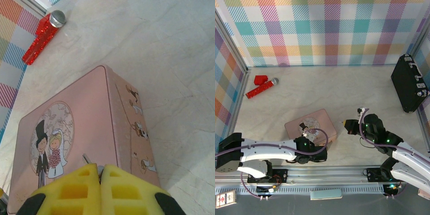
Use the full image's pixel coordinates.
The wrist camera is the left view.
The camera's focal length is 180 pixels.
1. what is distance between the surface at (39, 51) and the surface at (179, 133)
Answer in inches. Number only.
22.4
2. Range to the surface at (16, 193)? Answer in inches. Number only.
11.1
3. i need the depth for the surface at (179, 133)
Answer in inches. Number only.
9.2
